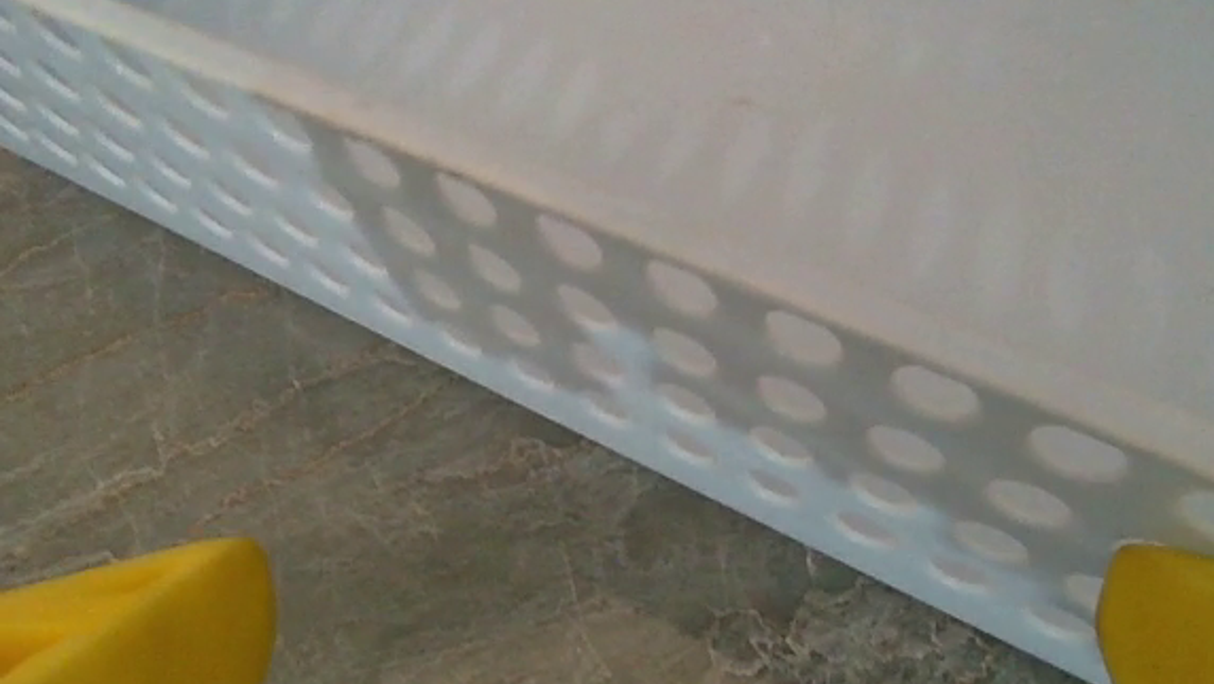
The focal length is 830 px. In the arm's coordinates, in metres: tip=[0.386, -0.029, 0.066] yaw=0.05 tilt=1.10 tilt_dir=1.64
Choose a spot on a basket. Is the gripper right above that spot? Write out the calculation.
Basket: at (701, 311)
Spot straight below the gripper: (701, 674)
Gap right in the image ~ 0.002 m
Gap up in the image ~ 0.024 m
Image right, in the arm's axes = (cos(yaw), sin(yaw)) = (cos(0.05), sin(0.05)) = (0.999, 0.050)
Image up, in the arm's axes = (-sin(yaw), cos(yaw)) = (-0.050, 0.999)
Move = gap right * image right + gap up * image up = 0.002 * (0.999, 0.050) + 0.024 * (-0.050, 0.999) = (0.001, 0.024) m
Goal = tip + move = (0.386, -0.029) + (0.001, 0.024) = (0.387, -0.005) m
Distance to move = sqrt(0.001**2 + 0.024**2) = 0.024 m
Lined up (within 0.02 m)? 0.024 >= 0.02, so no
